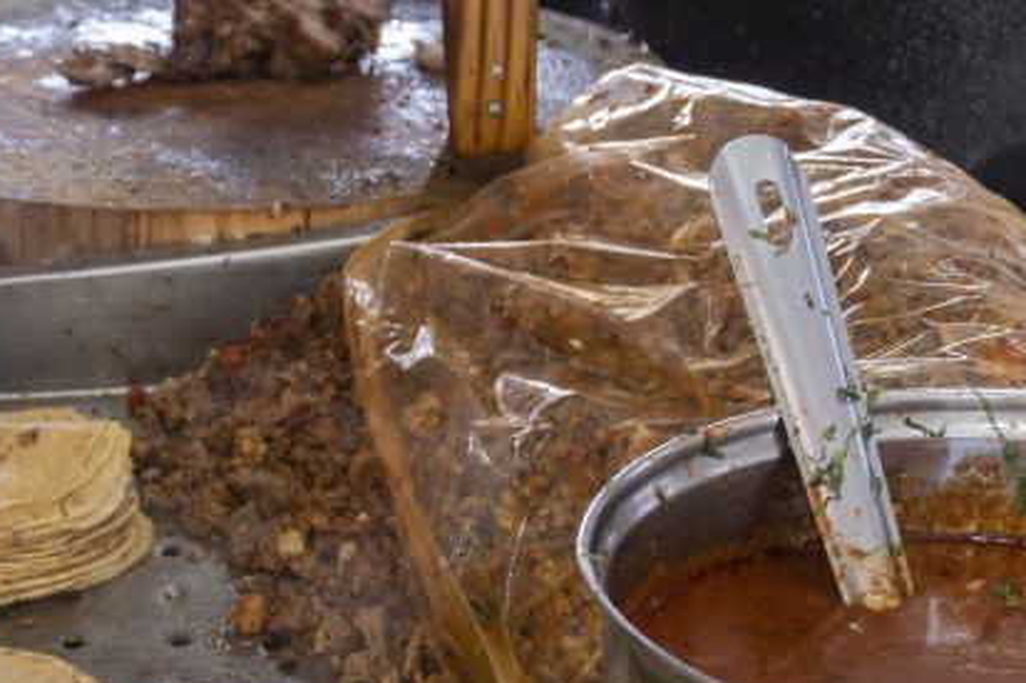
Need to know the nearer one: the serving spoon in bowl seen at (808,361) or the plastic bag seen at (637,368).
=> the serving spoon in bowl
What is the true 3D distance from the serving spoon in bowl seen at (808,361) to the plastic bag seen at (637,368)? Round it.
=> 28 cm
